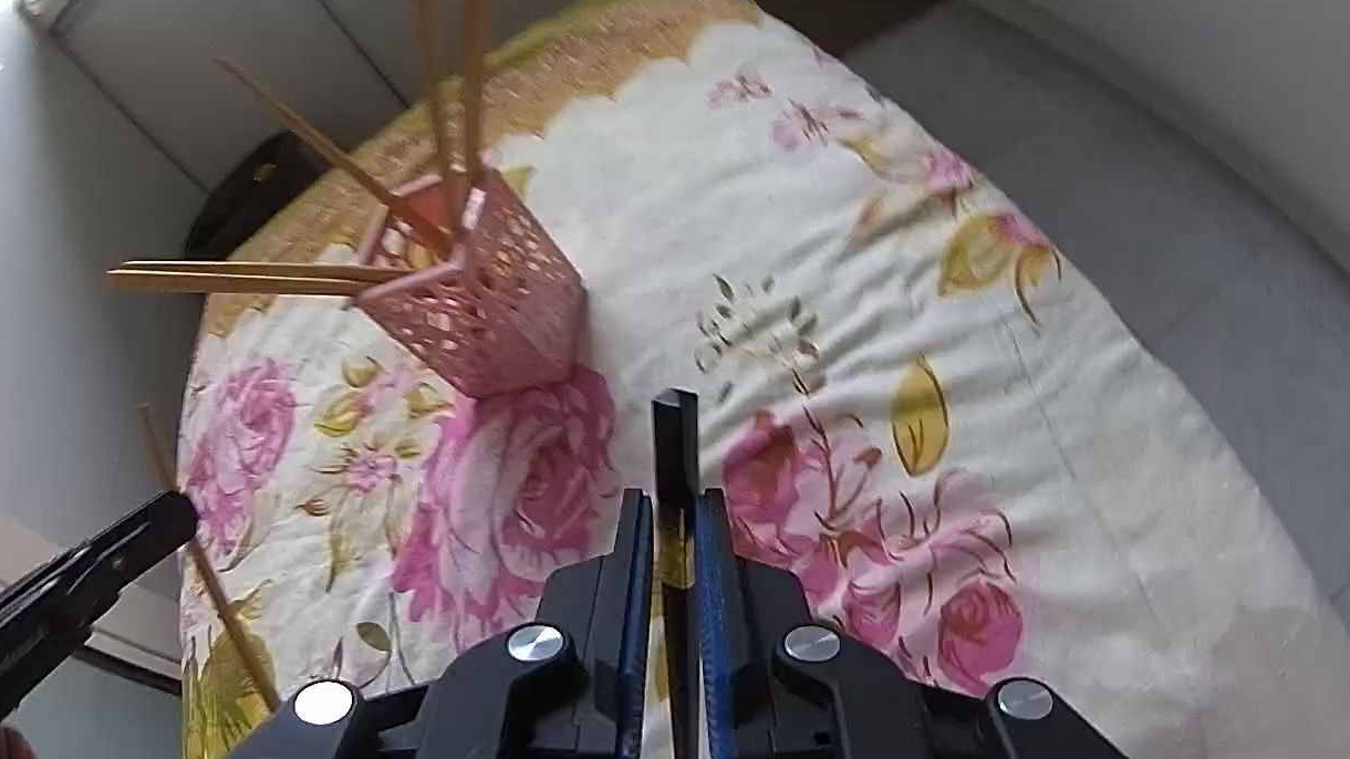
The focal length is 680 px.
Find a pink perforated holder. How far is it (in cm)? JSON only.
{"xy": [492, 315], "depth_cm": 30.7}
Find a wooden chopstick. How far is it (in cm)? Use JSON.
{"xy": [406, 210], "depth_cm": 33.3}
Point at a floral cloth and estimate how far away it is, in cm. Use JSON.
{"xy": [935, 425], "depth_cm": 25.3}
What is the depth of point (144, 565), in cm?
16.7
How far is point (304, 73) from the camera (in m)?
0.96
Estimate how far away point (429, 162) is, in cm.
54.1
